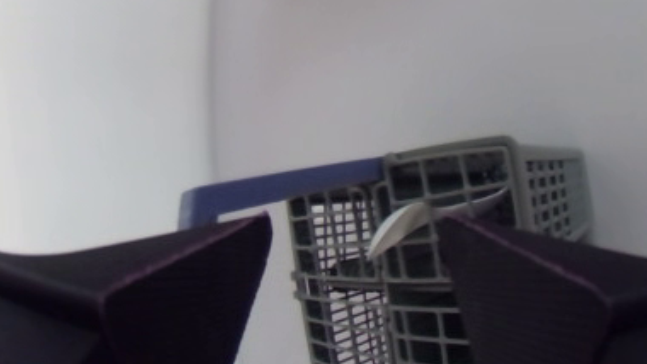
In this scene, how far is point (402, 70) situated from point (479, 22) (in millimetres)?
80

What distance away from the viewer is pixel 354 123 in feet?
1.18

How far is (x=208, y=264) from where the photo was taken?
0.07m

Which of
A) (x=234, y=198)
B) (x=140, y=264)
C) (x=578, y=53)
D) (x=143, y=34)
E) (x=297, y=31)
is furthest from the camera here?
(x=143, y=34)

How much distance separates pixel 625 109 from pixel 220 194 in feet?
0.72

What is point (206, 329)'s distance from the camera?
0.07 meters

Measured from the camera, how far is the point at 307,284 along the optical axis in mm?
228

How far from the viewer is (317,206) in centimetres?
22.0

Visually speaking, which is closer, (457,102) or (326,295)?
(326,295)

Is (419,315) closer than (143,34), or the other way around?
(419,315)

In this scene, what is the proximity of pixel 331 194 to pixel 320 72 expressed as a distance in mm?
227

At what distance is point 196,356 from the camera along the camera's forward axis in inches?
2.71

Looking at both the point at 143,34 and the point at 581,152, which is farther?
the point at 143,34

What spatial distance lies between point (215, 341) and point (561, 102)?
0.760ft

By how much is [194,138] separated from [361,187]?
1.660ft

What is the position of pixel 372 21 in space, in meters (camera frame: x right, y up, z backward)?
(0.044, 0.148, -0.332)

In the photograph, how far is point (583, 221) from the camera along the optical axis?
0.583ft

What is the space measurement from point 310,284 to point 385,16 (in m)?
0.24

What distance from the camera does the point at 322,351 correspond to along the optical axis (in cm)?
22.4

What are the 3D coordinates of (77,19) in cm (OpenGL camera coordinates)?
(-40.9, 24.5, -49.6)

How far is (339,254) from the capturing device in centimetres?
20.9

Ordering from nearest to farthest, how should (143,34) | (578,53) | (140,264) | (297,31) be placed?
(140,264) < (578,53) < (297,31) < (143,34)

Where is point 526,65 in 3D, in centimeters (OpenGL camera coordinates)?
(13.5, 7.5, -22.3)
